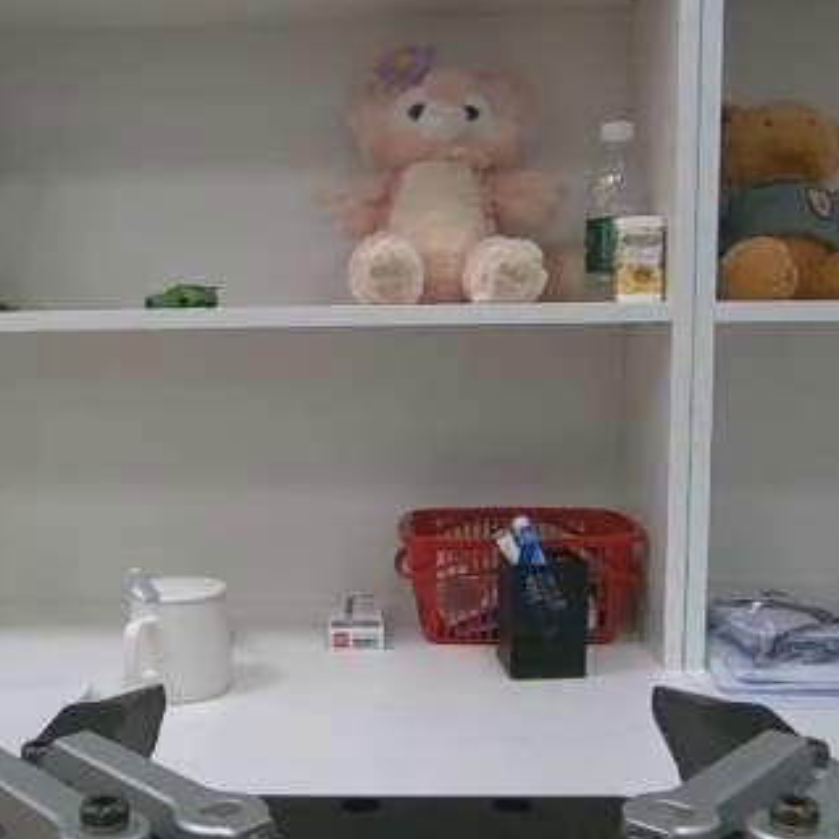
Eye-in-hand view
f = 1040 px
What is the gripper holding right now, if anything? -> Nothing
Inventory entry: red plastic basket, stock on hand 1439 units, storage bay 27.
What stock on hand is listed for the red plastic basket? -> 1439 units
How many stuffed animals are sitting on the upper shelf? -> There are two stuffed animals on the upper shelf.
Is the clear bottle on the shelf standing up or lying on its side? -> The clear bottle is standing upright.
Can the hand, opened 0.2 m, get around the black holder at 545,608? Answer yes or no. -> yes
